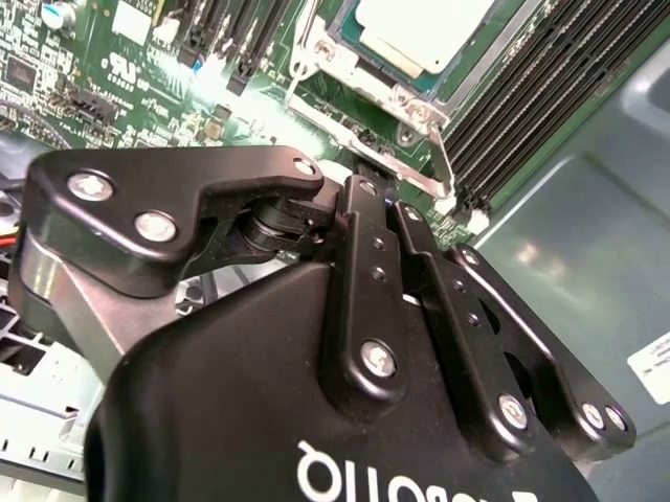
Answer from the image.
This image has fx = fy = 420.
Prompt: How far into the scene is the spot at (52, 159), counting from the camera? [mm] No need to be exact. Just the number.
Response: 72

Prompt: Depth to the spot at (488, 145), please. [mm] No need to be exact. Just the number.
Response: 189

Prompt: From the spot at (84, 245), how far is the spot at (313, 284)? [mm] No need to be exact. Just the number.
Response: 43

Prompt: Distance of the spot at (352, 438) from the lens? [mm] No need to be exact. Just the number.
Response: 63

